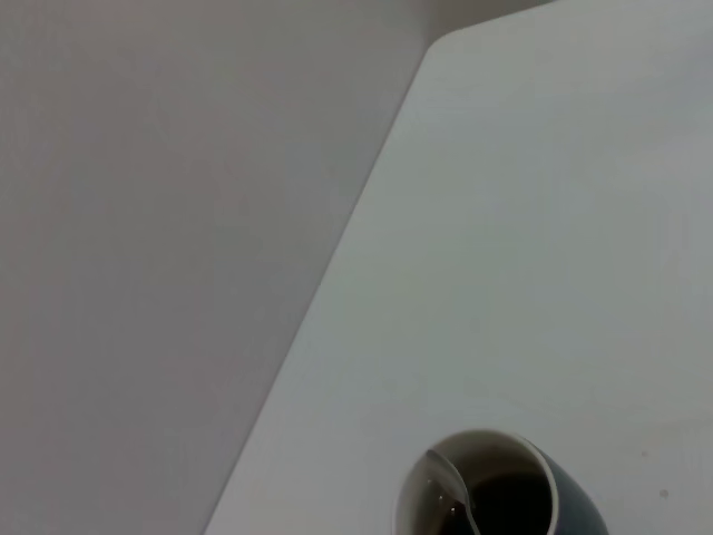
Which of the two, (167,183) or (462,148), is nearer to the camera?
(167,183)

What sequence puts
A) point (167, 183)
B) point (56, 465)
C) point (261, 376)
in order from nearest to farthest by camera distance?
point (56, 465) < point (167, 183) < point (261, 376)

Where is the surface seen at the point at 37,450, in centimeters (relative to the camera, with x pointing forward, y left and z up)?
(39.5, 17.9, -10.4)

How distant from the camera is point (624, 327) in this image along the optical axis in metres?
0.424

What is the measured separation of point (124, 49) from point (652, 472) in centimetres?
39.9

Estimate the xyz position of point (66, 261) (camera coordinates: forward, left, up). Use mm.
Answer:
(406, 168, 5)

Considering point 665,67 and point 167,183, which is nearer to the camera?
point 167,183

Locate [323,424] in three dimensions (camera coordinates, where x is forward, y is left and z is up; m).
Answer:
(0.508, 0.019, -0.115)

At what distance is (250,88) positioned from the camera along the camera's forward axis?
0.541 metres

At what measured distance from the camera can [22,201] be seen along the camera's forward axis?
383 mm

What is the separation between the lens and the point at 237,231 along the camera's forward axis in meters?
0.532

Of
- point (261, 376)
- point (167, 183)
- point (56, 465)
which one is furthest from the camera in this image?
point (261, 376)

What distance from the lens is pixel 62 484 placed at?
0.409m

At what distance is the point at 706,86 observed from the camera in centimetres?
52.1

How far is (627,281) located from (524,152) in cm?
17.9

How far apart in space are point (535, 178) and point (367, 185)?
0.182 meters

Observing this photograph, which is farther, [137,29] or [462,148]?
[462,148]

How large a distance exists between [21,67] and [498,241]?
345 mm

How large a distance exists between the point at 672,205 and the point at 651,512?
0.214 metres

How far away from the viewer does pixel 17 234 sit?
38.1 cm

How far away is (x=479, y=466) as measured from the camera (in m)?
0.355

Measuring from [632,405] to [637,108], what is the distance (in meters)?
0.266

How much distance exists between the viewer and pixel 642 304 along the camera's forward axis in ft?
1.403
